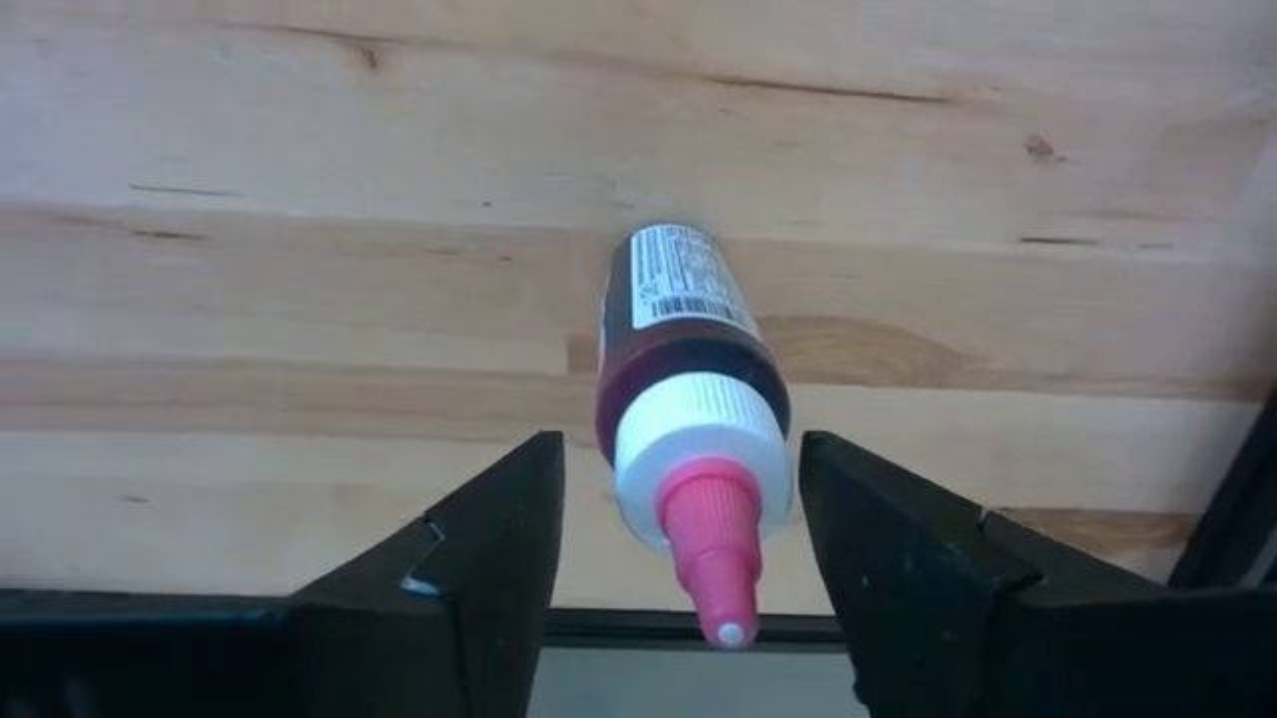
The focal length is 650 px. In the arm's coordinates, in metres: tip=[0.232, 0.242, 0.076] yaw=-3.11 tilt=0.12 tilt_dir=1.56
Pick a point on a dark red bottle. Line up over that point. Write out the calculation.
Dark red bottle: pixel (669, 318)
Where the gripper would land: (700, 467)
Gap right in the image: about -0.005 m
Gap up in the image: about 0.018 m
Image right, in the arm's axes = (cos(yaw), sin(yaw)) = (cos(-3.11), sin(-3.11)) = (-1.000, -0.032)
Image up, in the arm's axes = (-sin(yaw), cos(yaw)) = (0.032, -1.000)
Move = gap right * image right + gap up * image up = -0.005 * (-1.000, -0.032) + 0.018 * (0.032, -1.000) = (0.006, -0.018) m
Goal = tip + move = (0.232, 0.242) + (0.006, -0.018) = (0.238, 0.224) m
Length of the move = sqrt(0.006^2 + (-0.018)^2) = 0.019 m
Lined up to begin with (within 0.02 m)? 0.019 < 0.02, so yes
